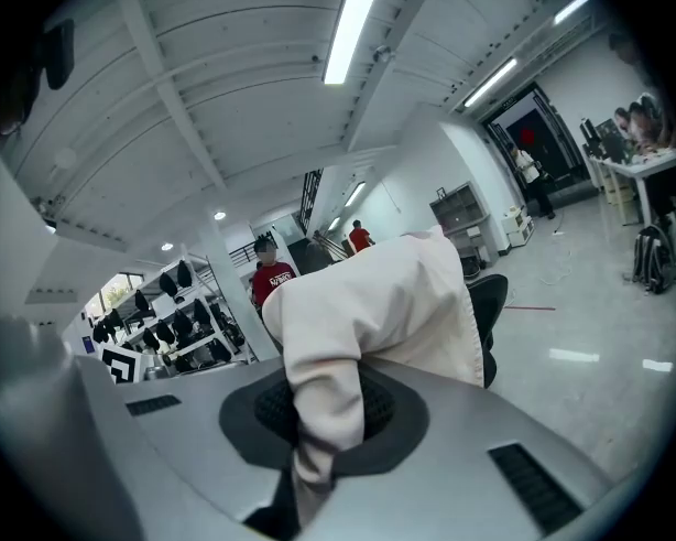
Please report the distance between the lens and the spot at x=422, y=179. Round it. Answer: 2.8 m
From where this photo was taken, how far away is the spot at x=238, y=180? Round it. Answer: 2.0 m
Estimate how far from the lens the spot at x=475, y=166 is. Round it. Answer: 2.1 m
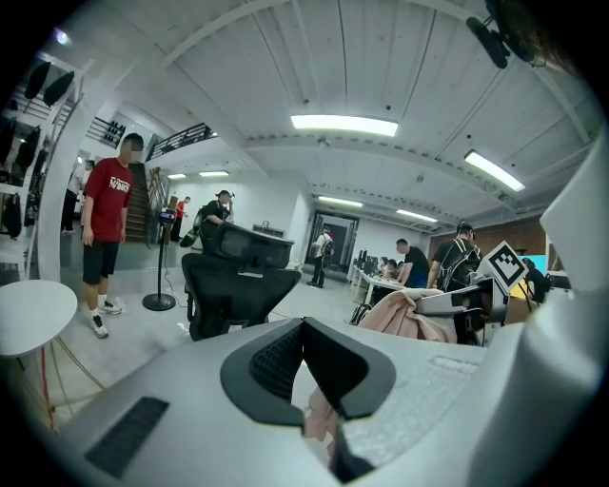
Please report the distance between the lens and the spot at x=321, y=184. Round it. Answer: 4.0 m
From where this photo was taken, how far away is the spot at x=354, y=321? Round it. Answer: 2.1 m
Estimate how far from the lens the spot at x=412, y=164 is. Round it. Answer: 1.9 m
